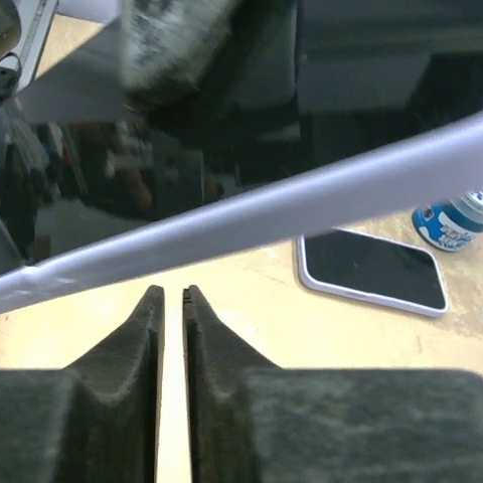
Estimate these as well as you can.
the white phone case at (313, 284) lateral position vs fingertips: 123 mm to the right
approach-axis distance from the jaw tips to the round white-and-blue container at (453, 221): 217 mm
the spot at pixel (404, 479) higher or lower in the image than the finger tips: lower
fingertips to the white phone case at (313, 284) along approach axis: 139 mm
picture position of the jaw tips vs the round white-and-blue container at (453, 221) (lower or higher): lower
